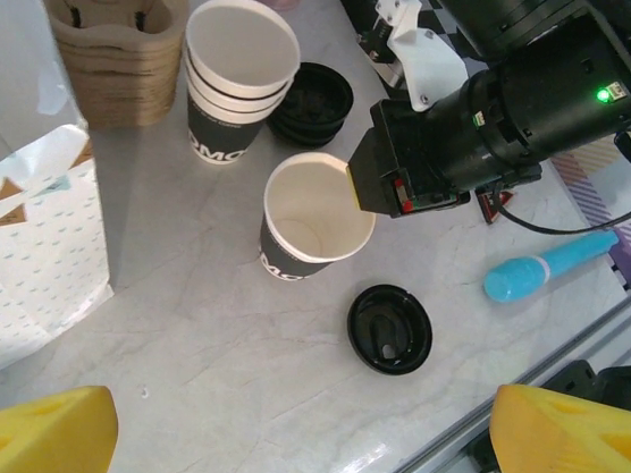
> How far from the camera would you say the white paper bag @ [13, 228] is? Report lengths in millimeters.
179 mm.
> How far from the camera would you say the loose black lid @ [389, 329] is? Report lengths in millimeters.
456 mm.
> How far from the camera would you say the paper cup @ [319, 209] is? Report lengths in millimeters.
374 mm.
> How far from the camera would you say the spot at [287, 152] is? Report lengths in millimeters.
493 mm.
